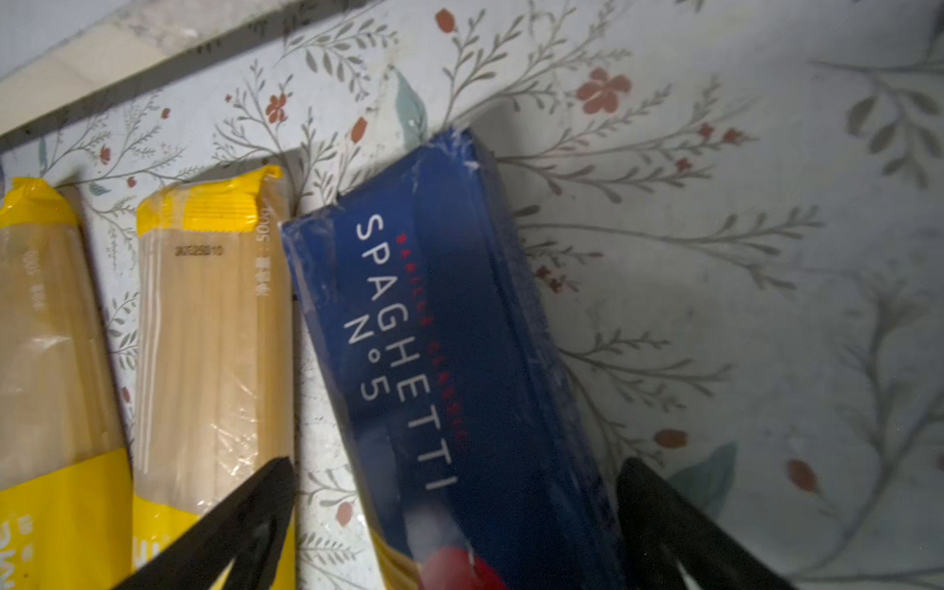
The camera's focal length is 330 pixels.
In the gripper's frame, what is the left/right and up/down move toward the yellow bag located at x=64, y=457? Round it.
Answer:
left by 21 cm; down by 7 cm
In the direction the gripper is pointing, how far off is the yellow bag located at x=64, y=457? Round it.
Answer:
6 cm
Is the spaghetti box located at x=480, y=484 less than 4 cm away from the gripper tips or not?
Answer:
yes
